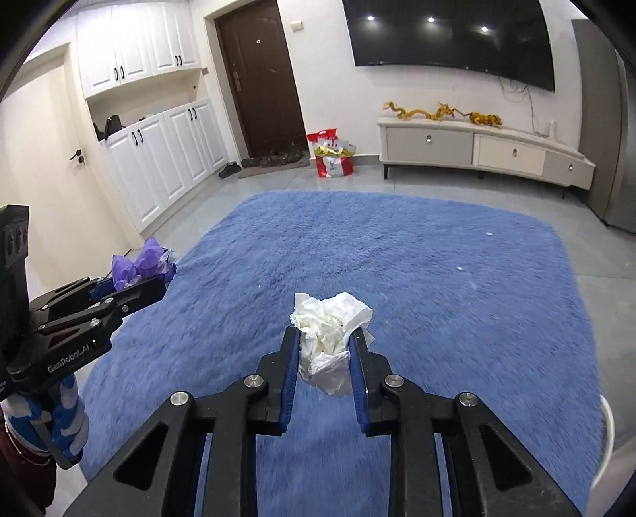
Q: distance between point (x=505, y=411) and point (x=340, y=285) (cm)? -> 21.0 cm
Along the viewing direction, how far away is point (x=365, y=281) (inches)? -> 10.5 in
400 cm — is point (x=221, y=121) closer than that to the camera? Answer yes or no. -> Yes
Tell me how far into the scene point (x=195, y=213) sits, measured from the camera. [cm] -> 180.6 cm
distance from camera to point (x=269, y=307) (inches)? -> 10.3 in
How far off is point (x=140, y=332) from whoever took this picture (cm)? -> 26.2 cm
